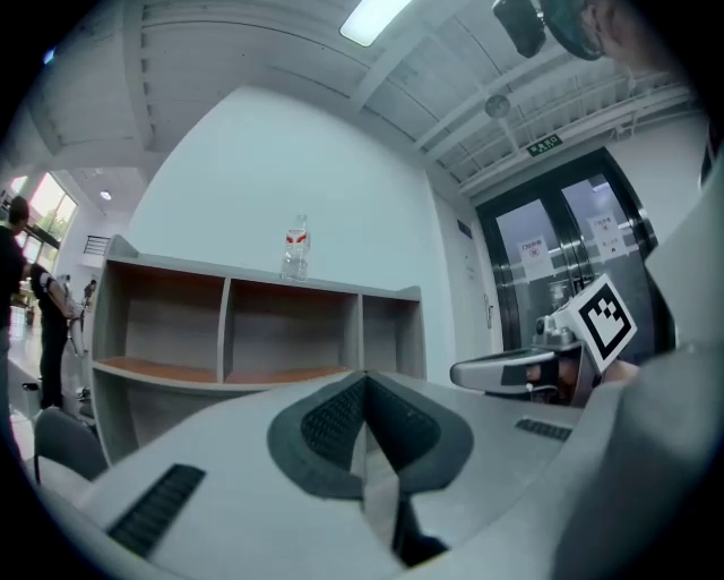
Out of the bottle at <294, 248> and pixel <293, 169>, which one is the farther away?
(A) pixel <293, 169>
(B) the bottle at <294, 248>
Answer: A
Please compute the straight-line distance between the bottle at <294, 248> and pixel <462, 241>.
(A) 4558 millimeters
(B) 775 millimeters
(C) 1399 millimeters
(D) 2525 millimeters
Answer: C
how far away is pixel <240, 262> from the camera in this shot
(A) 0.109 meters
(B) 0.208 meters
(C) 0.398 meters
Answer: C
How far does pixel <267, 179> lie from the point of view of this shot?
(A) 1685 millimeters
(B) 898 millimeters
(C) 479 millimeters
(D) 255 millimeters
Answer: C
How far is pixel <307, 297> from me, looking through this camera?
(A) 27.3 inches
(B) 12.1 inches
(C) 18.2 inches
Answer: C
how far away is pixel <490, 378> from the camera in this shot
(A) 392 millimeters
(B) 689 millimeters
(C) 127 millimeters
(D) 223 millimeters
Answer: C
